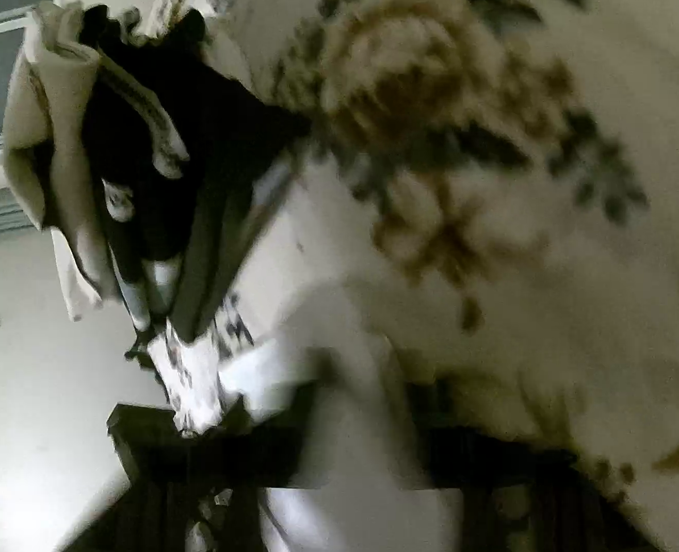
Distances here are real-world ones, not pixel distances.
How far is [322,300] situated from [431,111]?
120 millimetres

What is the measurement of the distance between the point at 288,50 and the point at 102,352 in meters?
2.23

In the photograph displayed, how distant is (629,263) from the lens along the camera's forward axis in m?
0.07

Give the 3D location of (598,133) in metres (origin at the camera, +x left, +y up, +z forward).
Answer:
(-0.082, 0.046, 0.068)

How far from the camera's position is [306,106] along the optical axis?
17.9 centimetres

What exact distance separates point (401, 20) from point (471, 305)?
0.14m

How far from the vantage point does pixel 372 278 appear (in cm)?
15.6

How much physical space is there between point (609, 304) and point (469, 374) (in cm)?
6.6

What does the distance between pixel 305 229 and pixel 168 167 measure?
0.335 feet

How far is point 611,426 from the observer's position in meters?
0.07

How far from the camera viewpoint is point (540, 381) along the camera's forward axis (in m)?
0.10

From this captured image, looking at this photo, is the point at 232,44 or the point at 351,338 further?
the point at 232,44

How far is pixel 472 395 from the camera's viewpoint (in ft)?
0.40

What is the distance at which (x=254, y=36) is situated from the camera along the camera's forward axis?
223 millimetres

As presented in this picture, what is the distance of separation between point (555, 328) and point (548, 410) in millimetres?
34

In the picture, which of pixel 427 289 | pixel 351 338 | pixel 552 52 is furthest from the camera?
pixel 351 338

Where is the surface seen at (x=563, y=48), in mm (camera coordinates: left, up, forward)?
(-76, 80, 68)

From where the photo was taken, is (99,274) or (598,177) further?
(99,274)

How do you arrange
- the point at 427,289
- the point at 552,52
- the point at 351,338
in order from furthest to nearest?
the point at 351,338 → the point at 427,289 → the point at 552,52

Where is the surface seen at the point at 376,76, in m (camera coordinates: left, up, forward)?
(-0.017, 0.099, 0.135)

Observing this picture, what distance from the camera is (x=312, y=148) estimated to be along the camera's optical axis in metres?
0.18

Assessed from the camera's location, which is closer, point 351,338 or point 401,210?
point 401,210

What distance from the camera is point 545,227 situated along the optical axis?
3.58 inches
